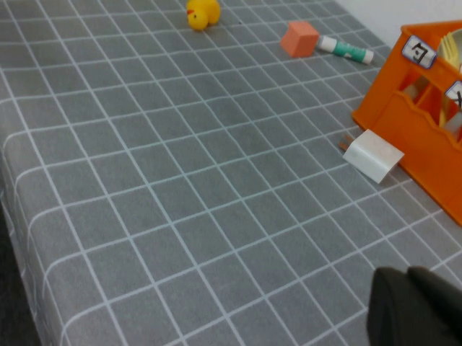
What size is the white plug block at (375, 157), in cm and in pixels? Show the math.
Real size: about 5.2 cm
Endpoints: (353, 141), (391, 169)
Size in the image = sqrt((391 - 353)^2 + (169 - 141)^2) = 47 px
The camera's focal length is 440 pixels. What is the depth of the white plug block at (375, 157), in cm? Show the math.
Distance from the camera = focal length * real size / size in the image = 440 * 5.2 / 47 = 48.7 cm
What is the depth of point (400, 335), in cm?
8.6
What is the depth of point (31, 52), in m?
0.503
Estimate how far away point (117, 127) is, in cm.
46.1
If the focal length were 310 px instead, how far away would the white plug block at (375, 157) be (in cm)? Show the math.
Distance from the camera = focal length * real size / size in the image = 310 * 5.2 / 47 = 34.3 cm
